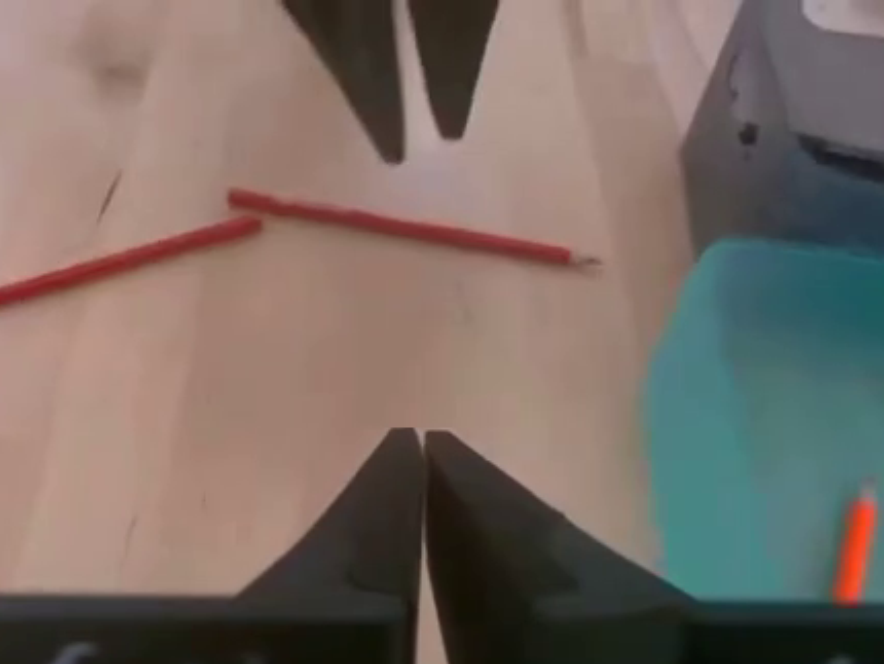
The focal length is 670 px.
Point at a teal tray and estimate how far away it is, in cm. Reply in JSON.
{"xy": [833, 371], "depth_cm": 27.9}
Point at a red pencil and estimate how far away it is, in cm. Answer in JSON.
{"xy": [239, 227], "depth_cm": 30.5}
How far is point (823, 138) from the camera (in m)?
0.346
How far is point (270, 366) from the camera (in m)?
0.271
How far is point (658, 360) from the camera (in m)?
0.274
